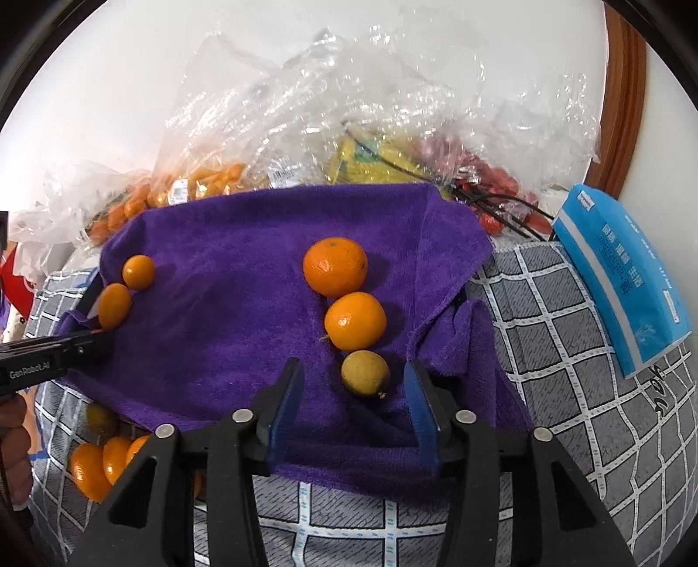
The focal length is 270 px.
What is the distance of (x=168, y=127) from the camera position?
234mm

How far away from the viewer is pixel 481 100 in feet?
0.850

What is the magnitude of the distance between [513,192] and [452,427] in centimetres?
24.6

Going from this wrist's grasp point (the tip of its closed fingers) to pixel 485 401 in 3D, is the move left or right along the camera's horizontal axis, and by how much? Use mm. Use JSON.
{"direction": "right", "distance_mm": 56}

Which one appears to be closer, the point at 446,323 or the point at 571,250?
the point at 446,323

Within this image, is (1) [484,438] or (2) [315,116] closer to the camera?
(1) [484,438]

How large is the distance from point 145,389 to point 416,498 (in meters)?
0.178

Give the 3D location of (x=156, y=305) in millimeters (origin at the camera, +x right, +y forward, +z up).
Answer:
(-168, 185, -7)

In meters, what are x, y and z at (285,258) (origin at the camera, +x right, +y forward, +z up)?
(-0.053, 0.206, 0.030)

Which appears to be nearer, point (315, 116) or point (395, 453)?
point (395, 453)

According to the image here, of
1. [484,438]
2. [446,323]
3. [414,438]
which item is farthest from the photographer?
[446,323]

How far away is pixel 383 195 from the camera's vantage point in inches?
8.41

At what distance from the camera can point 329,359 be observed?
0.147 m

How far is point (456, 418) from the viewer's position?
72mm

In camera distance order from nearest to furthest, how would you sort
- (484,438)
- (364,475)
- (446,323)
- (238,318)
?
1. (484,438)
2. (364,475)
3. (446,323)
4. (238,318)

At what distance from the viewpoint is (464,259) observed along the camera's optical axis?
15.5cm

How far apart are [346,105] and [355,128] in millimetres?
28

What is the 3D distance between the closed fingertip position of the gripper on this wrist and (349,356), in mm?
8

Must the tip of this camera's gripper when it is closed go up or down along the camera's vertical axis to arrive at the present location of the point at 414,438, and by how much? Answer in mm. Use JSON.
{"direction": "down", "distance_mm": 30}

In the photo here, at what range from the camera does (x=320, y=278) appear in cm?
16.5

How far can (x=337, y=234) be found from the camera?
21.9 cm

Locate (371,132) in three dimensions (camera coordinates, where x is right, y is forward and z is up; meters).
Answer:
(0.017, 0.228, 0.160)

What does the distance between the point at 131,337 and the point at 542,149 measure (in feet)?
1.553

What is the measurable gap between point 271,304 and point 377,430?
10.8 cm

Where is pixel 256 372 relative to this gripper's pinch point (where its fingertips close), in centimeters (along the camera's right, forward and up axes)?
(-5.8, 1.8, -0.8)

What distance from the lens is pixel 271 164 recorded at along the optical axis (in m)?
0.249

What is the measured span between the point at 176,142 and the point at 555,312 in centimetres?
44.6
